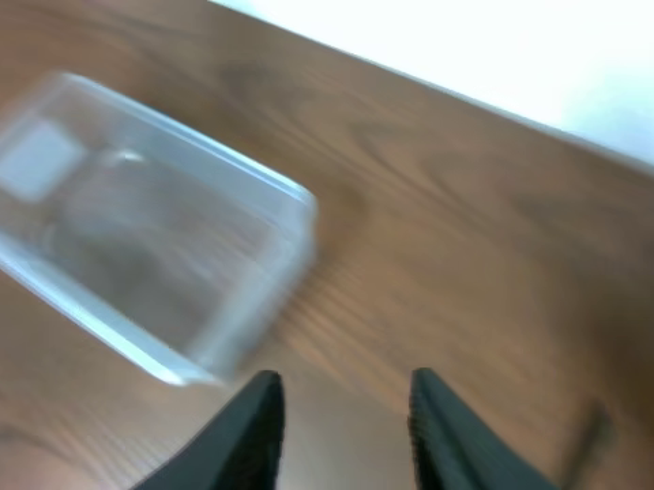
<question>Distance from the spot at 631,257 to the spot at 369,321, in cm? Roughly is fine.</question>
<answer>My estimate is 26cm.</answer>
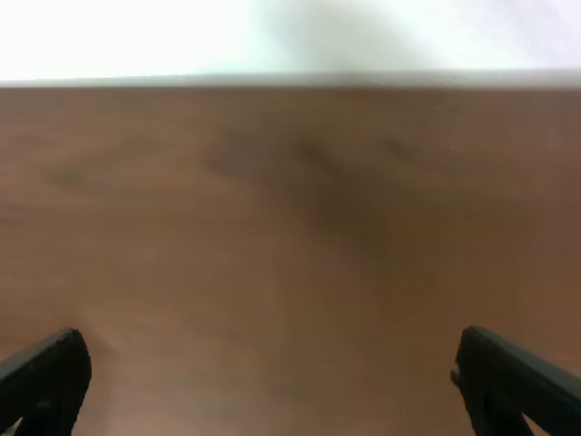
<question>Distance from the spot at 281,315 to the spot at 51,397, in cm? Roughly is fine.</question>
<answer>My estimate is 25cm.</answer>
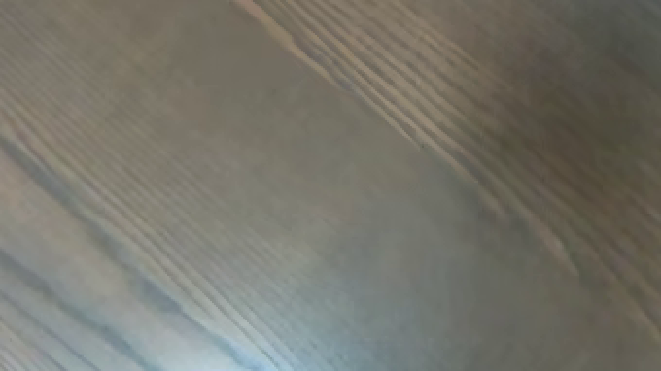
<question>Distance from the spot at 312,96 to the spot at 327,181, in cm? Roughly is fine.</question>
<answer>My estimate is 7cm.</answer>
